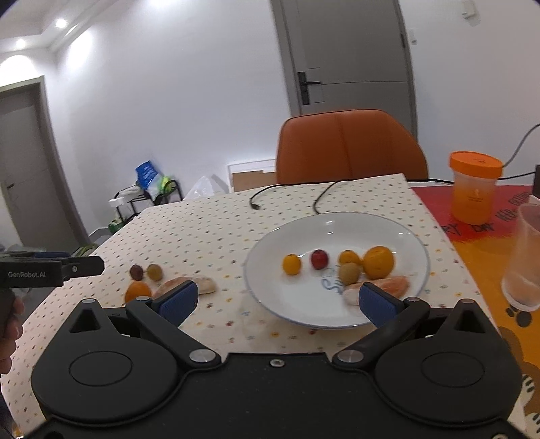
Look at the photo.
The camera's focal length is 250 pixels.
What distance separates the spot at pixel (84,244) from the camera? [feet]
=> Close to 7.4 ft.
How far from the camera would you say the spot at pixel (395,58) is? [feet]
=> I'd estimate 4.3 ft.
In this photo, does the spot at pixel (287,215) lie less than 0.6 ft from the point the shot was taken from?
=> no
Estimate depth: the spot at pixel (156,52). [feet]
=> About 4.9 ft from the camera.
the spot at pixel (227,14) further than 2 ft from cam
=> yes
